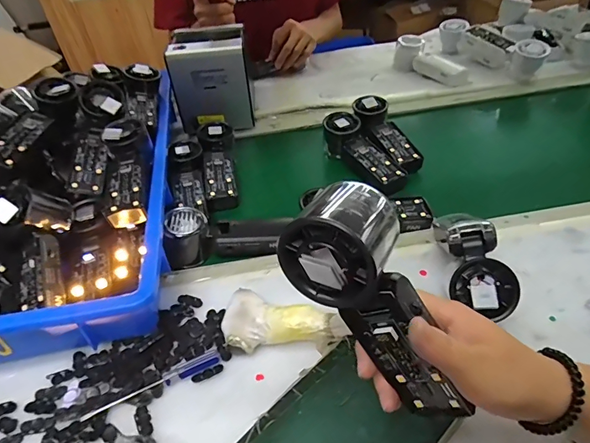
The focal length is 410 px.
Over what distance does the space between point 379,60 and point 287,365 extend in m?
0.77

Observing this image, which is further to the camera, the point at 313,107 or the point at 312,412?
the point at 313,107

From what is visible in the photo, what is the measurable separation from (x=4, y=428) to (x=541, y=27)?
1.12 m

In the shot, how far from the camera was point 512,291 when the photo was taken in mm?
362

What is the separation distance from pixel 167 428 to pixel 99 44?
2128mm

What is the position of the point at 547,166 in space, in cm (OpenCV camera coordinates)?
(61.6, -13.3, 99.5)

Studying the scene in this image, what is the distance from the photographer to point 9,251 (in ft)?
1.46

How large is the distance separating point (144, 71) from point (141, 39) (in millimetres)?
1540

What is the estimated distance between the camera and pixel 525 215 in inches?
20.25

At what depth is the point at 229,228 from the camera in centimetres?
50.2

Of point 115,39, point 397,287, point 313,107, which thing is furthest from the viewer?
point 115,39

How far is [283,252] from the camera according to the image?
23.2 cm

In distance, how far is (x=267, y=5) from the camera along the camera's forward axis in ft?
3.42

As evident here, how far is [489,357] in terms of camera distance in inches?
9.28

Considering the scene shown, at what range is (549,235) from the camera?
0.48m

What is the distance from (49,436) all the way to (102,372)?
0.06 metres

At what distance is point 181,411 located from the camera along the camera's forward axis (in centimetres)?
35.9

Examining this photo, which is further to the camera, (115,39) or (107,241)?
(115,39)

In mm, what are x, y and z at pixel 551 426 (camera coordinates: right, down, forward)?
(156, 125, 249)

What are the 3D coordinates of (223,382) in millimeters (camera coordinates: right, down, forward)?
(-67, 149, 377)

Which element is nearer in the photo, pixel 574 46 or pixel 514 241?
pixel 514 241

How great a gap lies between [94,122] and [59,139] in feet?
0.17

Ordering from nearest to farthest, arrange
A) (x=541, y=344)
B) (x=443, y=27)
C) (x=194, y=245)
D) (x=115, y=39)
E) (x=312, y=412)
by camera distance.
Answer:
(x=312, y=412), (x=541, y=344), (x=194, y=245), (x=443, y=27), (x=115, y=39)
